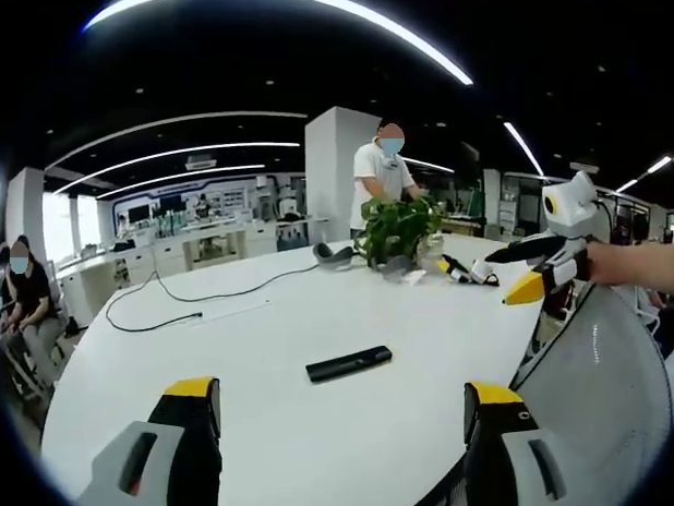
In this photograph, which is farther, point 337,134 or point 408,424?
point 337,134

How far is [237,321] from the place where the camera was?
0.519 metres

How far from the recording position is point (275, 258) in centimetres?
109.5

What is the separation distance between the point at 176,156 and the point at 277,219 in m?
3.924

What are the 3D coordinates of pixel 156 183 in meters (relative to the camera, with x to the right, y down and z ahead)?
(-4.945, -2.005, 4.677)

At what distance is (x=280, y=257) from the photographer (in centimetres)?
112.6

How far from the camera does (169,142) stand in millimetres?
3206

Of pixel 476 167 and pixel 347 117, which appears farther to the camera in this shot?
pixel 347 117

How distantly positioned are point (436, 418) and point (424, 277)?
57.3 cm

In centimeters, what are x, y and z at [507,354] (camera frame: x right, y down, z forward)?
(32.7, 18.9, 32.0)

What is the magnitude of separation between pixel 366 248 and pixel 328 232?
2.418m

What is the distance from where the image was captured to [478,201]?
1.609 metres

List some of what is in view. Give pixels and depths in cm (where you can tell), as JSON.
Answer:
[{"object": "slim black remote control", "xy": [349, 363], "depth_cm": 35.1}, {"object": "potted plant", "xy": [396, 230], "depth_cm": 80.9}, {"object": "white round table", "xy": [256, 424], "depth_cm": 23.4}, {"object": "black cable", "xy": [191, 299]}]

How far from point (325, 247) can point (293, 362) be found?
64.3 cm

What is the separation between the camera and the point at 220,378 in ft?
1.046

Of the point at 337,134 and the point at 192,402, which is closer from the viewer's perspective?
the point at 192,402

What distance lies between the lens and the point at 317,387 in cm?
31.1

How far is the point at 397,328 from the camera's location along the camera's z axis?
18.34 inches
